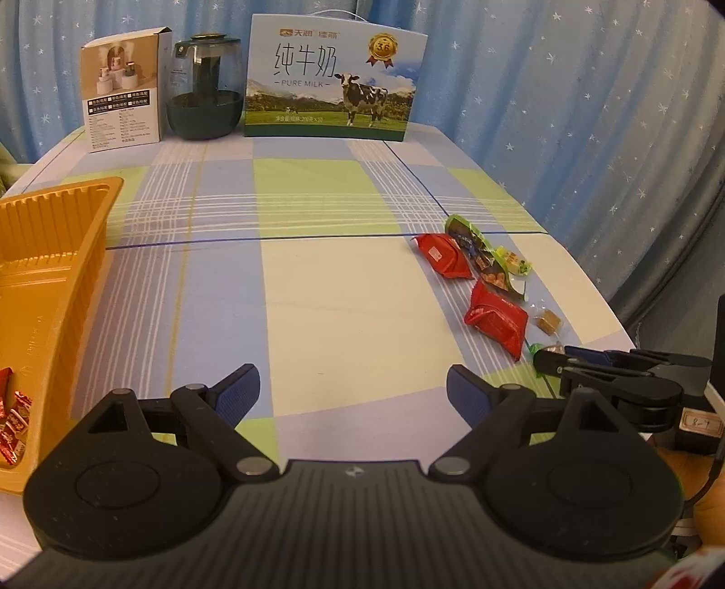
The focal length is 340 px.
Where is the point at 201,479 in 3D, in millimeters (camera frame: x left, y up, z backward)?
(29, -37, -52)

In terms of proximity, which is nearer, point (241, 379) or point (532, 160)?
point (241, 379)

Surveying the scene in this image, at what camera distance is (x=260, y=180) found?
0.38 metres

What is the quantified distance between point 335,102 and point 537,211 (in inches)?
28.01

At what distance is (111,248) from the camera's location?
0.26 meters

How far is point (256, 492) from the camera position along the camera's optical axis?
51mm

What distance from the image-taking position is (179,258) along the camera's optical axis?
0.27 m

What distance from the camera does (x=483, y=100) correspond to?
648 millimetres

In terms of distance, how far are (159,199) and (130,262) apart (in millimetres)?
103

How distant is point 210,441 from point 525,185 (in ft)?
3.00

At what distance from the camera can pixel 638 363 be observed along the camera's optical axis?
0.600ft

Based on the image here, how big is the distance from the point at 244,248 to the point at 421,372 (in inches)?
7.35

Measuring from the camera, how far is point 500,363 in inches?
9.93

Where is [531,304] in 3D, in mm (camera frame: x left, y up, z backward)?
(-180, -18, -309)

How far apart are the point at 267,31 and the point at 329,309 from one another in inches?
15.96

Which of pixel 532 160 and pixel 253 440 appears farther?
pixel 532 160

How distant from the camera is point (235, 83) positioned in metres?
0.43

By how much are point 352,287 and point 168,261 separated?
16.5 cm

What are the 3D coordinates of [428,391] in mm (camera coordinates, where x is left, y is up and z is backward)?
(-52, -74, -226)

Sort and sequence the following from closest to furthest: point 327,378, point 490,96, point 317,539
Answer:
point 317,539, point 327,378, point 490,96

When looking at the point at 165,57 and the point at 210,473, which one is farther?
the point at 165,57

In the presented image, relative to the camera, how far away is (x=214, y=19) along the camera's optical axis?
1.738 feet

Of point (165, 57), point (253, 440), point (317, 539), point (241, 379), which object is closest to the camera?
point (317, 539)
